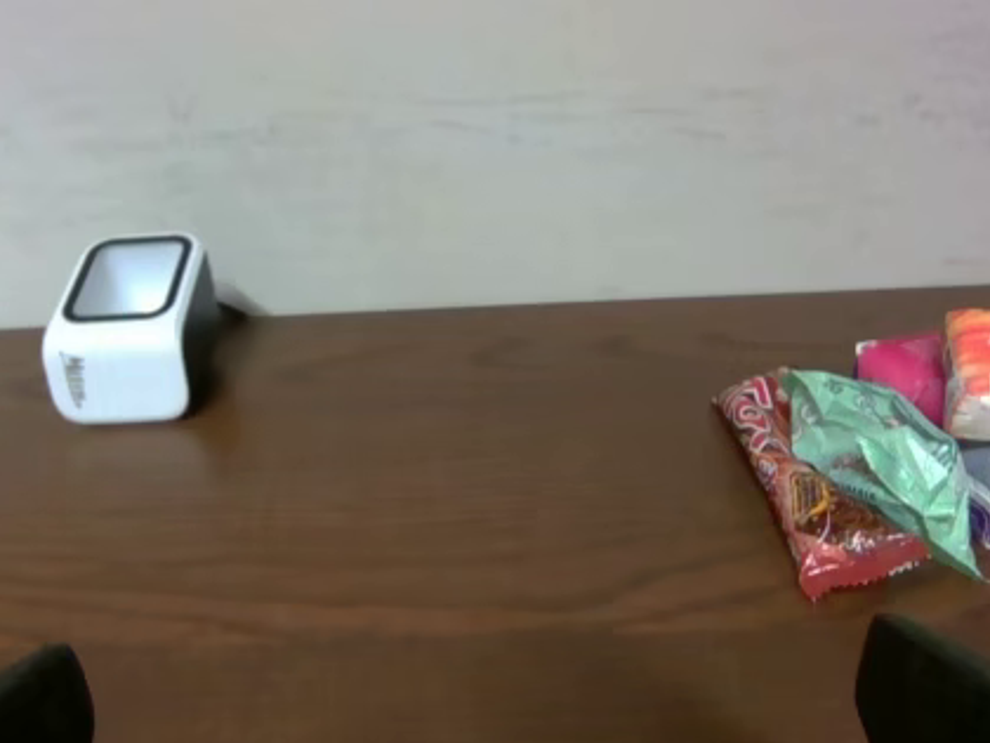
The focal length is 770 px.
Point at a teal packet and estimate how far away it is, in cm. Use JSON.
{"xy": [868, 439], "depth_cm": 34.7}
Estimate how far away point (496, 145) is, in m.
0.554
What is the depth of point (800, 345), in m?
0.529
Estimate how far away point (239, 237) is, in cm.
59.4
